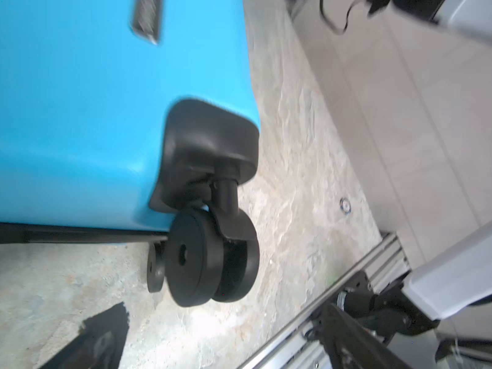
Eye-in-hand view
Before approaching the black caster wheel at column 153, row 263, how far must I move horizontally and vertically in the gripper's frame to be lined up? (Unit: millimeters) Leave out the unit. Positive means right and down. [-86, 96]
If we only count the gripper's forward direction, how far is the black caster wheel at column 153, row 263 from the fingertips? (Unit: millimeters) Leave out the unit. 130
